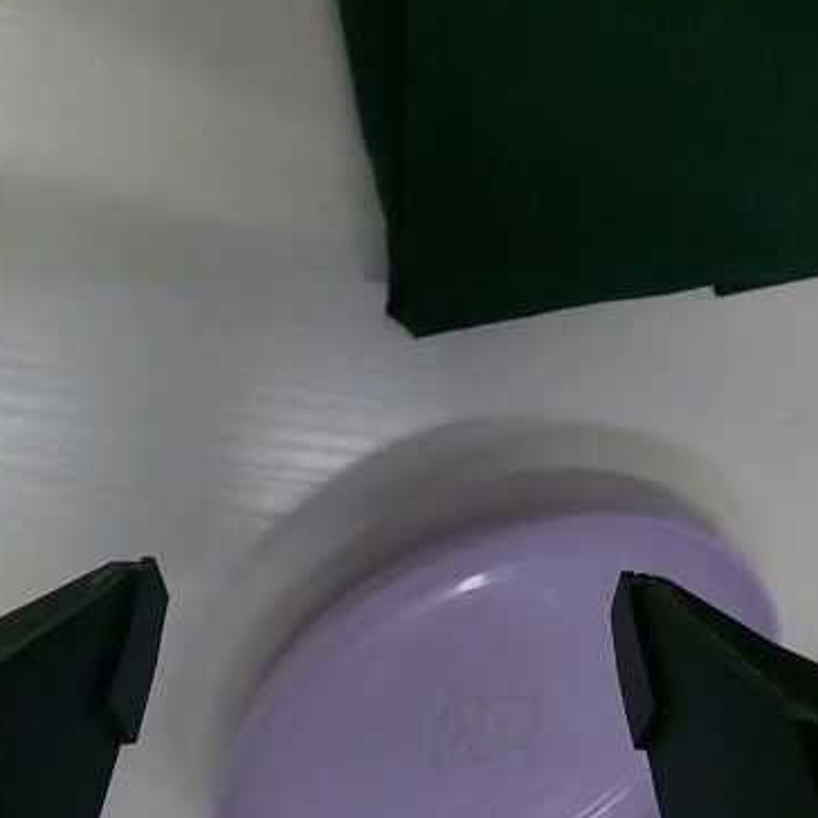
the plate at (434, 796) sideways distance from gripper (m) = right 0.01
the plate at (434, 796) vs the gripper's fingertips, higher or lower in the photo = lower
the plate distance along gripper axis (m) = 0.03
